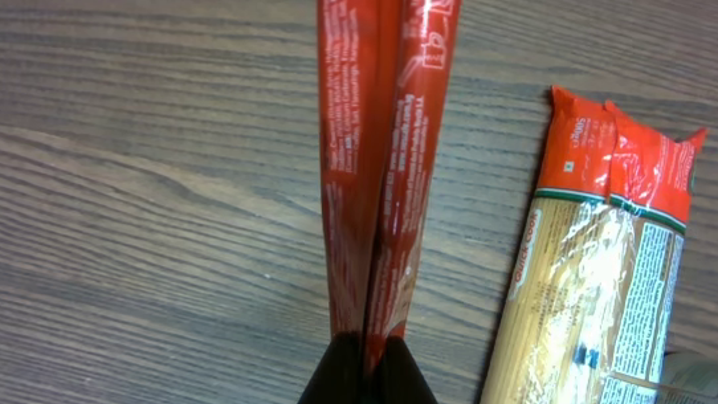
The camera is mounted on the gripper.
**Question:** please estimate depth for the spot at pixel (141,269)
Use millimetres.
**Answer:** approx. 234 mm

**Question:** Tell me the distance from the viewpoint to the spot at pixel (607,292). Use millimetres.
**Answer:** approx. 202 mm

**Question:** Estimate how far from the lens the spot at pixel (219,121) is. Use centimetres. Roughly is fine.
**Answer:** approx. 25 cm

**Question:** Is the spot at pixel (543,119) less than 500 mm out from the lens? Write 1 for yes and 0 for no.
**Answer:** 1

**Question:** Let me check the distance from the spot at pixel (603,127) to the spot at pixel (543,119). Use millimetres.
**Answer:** approx. 39 mm

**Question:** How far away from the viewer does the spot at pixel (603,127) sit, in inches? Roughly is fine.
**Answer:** approx. 9 in

